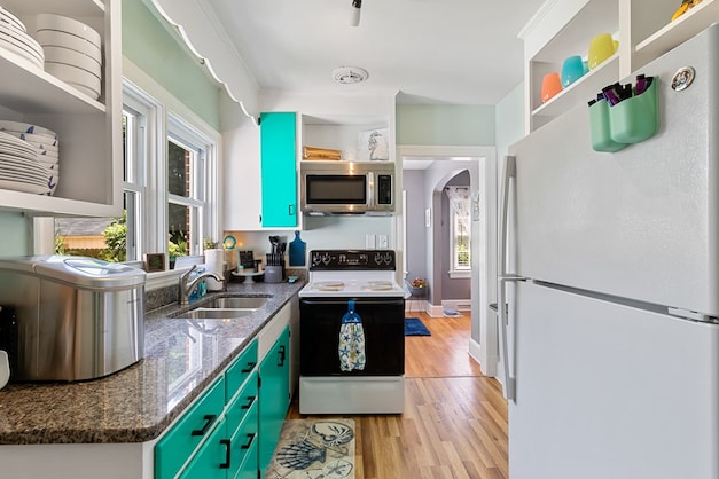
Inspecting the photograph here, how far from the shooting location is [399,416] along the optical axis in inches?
93.6

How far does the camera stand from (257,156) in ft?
9.25

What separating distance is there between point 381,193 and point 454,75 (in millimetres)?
998

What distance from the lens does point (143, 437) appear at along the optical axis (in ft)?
2.24

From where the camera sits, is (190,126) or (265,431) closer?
(265,431)

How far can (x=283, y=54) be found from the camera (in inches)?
87.9

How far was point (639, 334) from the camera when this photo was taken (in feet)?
2.33

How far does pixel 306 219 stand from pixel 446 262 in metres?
3.38

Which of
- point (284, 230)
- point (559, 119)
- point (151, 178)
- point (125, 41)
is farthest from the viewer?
point (284, 230)

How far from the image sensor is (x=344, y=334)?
7.52ft

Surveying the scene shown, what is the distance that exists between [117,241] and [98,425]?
1.30 m

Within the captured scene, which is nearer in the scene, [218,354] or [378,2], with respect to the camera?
[218,354]

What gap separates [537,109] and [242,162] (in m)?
2.13

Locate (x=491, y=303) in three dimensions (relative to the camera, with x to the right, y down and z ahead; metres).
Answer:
(1.16, 0.56, 3.06)

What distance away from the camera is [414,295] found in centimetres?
575

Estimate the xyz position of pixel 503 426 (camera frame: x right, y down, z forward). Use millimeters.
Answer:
(928, 1205, 2243)

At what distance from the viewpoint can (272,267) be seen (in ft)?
9.11

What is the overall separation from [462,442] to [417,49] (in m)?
2.41

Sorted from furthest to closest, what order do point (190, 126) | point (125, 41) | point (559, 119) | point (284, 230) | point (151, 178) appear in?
point (284, 230)
point (190, 126)
point (151, 178)
point (125, 41)
point (559, 119)

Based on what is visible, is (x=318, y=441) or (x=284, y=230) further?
(x=284, y=230)

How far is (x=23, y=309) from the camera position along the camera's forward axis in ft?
2.82

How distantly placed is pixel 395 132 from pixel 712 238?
2448 mm

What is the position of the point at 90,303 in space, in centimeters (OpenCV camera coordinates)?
(-68, 16, 88)
